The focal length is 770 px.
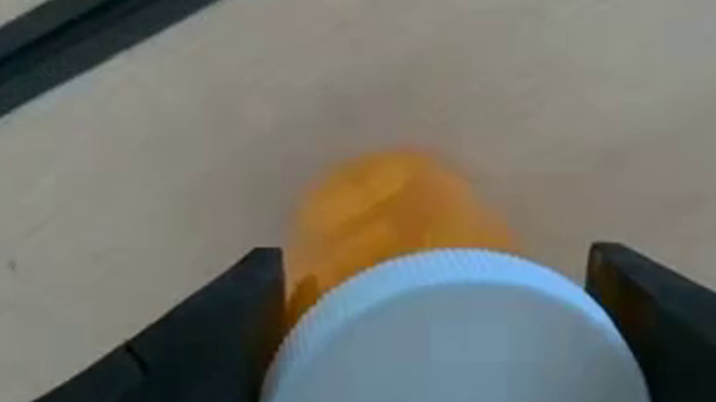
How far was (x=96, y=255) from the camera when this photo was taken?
157mm

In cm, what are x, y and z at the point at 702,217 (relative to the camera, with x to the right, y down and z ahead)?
(6.4, 0.3, 14.2)

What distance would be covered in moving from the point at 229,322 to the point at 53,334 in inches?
3.66

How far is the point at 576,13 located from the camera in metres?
0.138

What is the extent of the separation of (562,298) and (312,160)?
0.076 meters

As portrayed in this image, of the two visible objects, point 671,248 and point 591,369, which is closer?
point 591,369

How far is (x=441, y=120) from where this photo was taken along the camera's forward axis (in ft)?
0.472

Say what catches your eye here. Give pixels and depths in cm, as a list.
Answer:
- orange medicine bottle (391, 217): 12.7 cm

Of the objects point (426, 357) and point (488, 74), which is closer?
point (426, 357)

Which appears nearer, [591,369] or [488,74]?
[591,369]

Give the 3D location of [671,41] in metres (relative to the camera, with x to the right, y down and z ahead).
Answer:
(0.057, -0.029, 0.137)

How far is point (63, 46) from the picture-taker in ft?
0.592

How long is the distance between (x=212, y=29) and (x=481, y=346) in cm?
9.3

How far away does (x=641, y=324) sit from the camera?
0.292 feet

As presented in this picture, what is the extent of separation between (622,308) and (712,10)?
70mm

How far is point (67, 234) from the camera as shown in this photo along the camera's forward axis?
0.516 ft

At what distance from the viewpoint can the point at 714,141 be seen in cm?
13.9

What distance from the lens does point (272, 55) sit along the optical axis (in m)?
0.147
